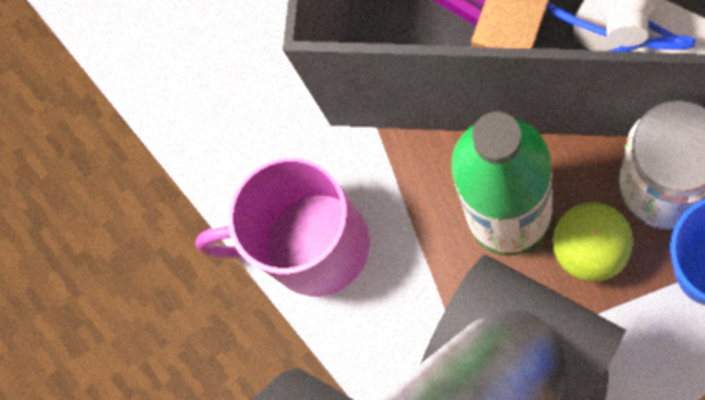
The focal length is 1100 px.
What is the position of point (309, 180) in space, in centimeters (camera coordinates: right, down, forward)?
(-3.3, -1.5, 85.7)

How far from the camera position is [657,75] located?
0.736 metres

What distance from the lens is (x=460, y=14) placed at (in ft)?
3.003

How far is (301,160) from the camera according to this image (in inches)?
31.71

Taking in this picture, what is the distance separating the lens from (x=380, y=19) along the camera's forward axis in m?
0.935

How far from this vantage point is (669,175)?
0.753 m

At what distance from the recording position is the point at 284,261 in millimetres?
896

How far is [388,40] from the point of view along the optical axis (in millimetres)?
928

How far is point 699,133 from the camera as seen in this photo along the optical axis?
0.756m

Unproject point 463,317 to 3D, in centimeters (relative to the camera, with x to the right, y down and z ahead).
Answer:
(6.6, 7.0, 65.3)

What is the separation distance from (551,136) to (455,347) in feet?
1.201
